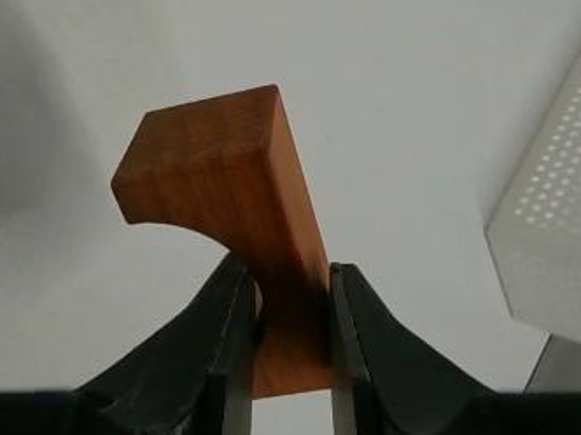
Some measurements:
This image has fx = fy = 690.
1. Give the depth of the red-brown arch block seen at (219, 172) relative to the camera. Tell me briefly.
From the lens, the red-brown arch block seen at (219, 172) is about 123 millimetres away.
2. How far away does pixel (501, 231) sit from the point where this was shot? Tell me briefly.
From the lens, pixel (501, 231) is about 429 millimetres away.
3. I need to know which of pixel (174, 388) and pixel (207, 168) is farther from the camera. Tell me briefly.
Of pixel (174, 388) and pixel (207, 168), the one farther from the camera is pixel (207, 168).
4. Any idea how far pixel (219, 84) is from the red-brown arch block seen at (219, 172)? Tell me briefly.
The estimated distance from the red-brown arch block seen at (219, 172) to pixel (219, 84) is 113 millimetres.
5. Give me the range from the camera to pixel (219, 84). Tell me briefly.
Pixel (219, 84) is at a depth of 229 millimetres.
